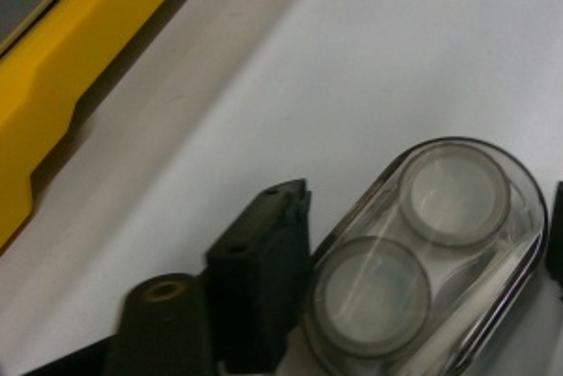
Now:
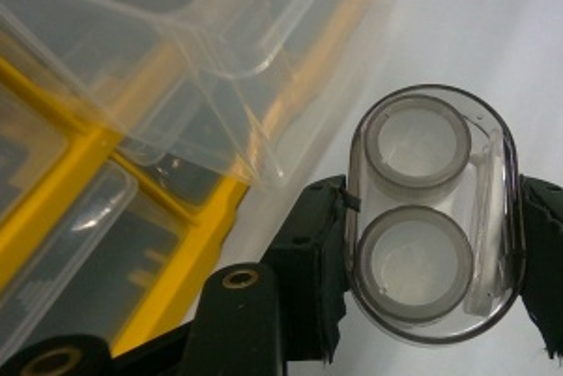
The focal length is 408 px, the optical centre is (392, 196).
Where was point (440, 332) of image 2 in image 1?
moved
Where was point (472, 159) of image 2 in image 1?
moved
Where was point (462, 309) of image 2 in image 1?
moved
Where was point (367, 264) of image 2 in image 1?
moved
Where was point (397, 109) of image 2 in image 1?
moved
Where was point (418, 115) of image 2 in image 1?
moved
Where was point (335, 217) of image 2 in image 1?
on the gripper
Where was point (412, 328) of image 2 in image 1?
moved
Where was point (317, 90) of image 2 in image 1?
out of view
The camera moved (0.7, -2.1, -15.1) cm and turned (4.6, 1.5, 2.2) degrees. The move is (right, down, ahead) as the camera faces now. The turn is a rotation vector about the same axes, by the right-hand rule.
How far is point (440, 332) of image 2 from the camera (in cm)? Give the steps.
Match in image 1: it moved, so can't triangulate
Depth by eye ≈ 8.2 cm
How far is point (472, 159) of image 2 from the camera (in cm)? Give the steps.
Match in image 1: it moved, so can't triangulate
Depth by eye ≈ 9.2 cm
